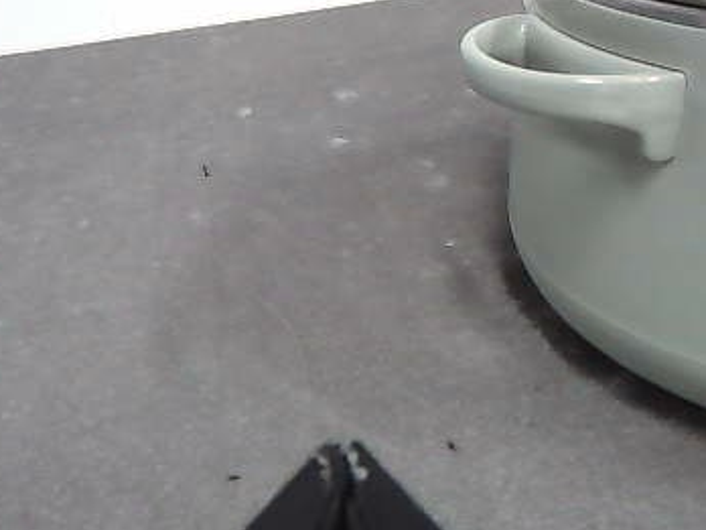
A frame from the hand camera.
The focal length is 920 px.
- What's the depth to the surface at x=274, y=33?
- Approximately 72.6 cm.
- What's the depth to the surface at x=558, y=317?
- Approximately 36.5 cm.
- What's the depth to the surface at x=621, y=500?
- Approximately 28.0 cm.
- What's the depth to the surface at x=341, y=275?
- Approximately 40.8 cm.
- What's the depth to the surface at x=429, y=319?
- Approximately 37.2 cm.
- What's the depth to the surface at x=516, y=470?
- Approximately 29.5 cm.
